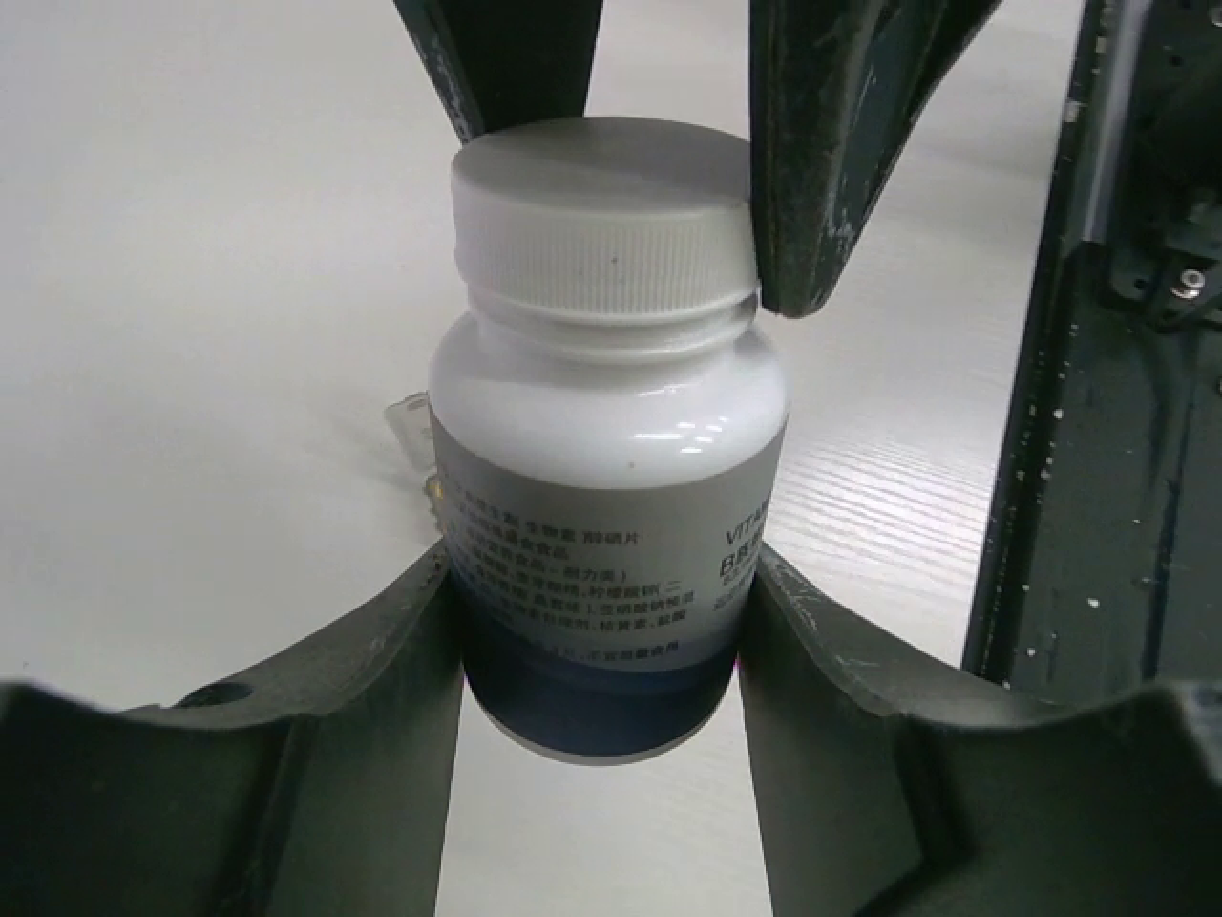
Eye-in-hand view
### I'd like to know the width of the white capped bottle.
Around 0.047 meters across.

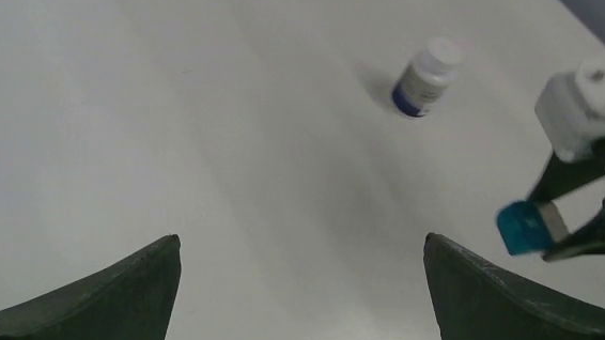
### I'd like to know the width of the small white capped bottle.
Around 0.047 meters across.

